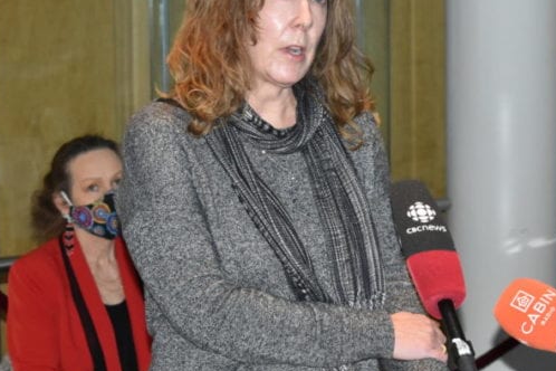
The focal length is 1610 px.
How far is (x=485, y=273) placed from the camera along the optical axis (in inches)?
210

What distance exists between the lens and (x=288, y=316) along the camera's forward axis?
2162 mm

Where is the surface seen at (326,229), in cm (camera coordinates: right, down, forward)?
(7, 6, 229)

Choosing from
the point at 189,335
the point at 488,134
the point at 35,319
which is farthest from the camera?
the point at 488,134

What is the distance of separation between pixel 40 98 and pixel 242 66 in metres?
2.41

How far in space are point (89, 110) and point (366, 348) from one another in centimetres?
276

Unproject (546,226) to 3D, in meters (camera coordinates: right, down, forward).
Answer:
(0.90, 0.14, 5.40)

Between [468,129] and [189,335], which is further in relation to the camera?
[468,129]

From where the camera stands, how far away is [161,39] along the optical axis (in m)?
5.06

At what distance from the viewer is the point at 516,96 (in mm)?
5281

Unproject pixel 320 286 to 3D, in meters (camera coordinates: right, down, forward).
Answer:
(0.06, 0.14, 2.26)

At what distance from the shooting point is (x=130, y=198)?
228cm

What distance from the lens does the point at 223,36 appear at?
2309 mm

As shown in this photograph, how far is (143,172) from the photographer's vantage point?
2.24m

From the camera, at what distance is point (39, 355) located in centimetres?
418

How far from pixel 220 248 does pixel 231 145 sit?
0.50ft

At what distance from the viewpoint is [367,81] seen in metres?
2.56

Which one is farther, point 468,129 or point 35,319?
point 468,129

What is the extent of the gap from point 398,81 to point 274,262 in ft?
14.2

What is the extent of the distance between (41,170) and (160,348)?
2384 millimetres

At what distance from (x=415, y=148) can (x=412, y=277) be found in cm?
440

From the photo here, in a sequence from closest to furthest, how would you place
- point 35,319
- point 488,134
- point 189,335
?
point 189,335 < point 35,319 < point 488,134
